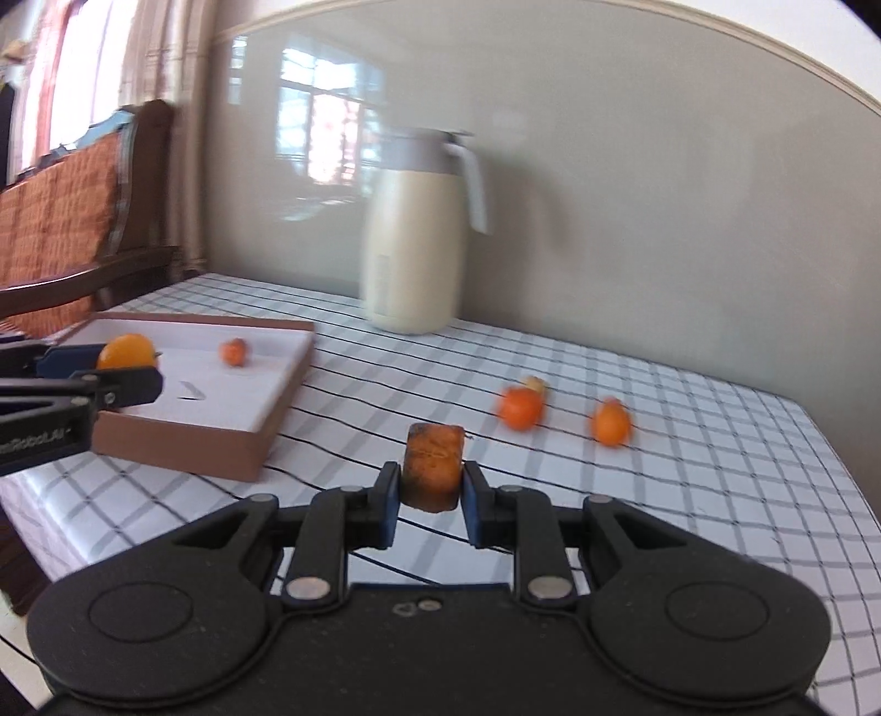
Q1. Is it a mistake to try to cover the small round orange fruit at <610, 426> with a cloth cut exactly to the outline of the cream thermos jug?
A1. no

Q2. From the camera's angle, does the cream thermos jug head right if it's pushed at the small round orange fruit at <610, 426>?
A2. yes

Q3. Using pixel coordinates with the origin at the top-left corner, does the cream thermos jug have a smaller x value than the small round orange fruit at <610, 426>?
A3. yes

